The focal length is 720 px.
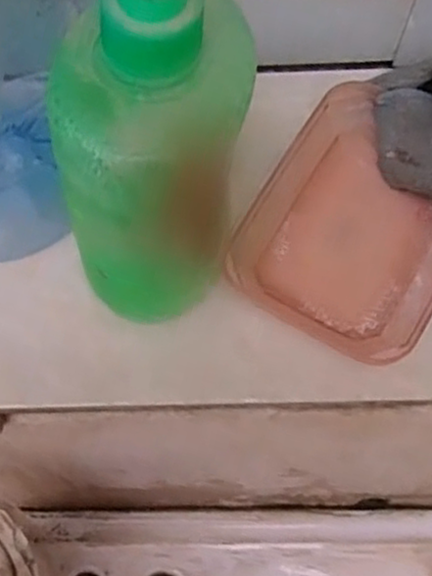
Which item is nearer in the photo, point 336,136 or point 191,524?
point 336,136

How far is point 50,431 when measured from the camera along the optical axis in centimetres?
34.6

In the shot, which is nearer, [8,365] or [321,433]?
[8,365]

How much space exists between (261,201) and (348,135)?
0.064m

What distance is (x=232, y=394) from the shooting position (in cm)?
31.8

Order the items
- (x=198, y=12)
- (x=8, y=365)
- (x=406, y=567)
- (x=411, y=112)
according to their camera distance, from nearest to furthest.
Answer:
(x=198, y=12) < (x=8, y=365) < (x=411, y=112) < (x=406, y=567)

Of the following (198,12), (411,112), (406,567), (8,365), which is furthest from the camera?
(406,567)

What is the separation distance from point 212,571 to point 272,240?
255 millimetres

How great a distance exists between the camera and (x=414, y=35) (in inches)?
15.46

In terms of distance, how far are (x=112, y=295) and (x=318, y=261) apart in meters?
0.099

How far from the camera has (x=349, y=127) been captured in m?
0.364

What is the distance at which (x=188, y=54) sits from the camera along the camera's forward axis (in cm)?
21.4

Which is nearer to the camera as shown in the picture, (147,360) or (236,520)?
(147,360)

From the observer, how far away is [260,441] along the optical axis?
1.222 feet

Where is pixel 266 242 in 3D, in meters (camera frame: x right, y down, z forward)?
(0.023, -0.021, 0.336)

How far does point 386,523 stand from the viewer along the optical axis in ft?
1.609

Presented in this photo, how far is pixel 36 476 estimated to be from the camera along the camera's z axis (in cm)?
42.3

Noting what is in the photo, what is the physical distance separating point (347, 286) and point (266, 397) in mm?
64

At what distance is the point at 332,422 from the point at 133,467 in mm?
133

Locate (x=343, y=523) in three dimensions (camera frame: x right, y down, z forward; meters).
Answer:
(0.086, 0.159, 0.491)

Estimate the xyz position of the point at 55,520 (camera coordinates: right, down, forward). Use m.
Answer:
(-0.109, 0.158, 0.477)

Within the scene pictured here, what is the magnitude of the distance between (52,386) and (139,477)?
139 millimetres

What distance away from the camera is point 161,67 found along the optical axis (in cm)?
21.4
